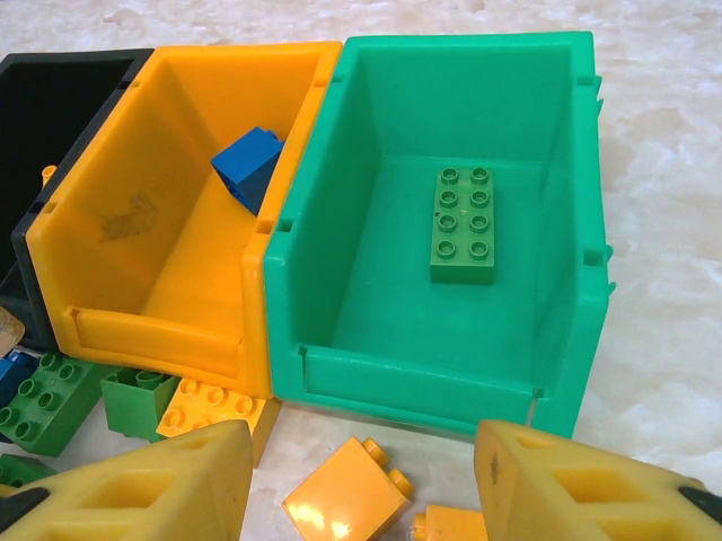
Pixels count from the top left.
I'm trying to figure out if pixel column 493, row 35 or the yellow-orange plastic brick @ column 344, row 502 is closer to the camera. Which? yellow-orange plastic brick @ column 344, row 502
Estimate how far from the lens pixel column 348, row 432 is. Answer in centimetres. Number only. 21.1
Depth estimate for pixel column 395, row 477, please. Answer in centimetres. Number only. 17.2
